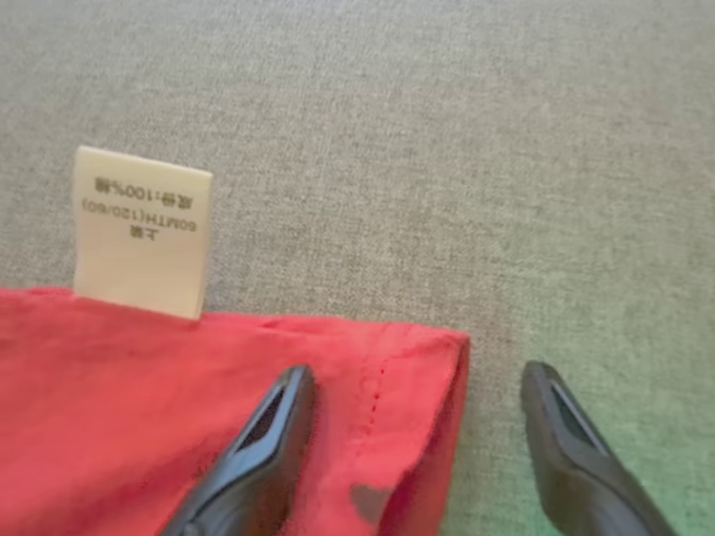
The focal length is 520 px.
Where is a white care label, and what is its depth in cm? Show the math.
Pixel: (142, 199)
Opposite edges: (132, 305), (145, 158)
Size in the image = √((145 - 132)² + (305 - 158)²) = 148 px
True size ≈ 3.3 cm
Depth = focal length · true size / size in the image = 520 · 3.3 / 148 = 11.6 cm
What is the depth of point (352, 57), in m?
0.163
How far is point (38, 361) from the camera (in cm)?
11.5
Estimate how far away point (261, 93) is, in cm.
15.6
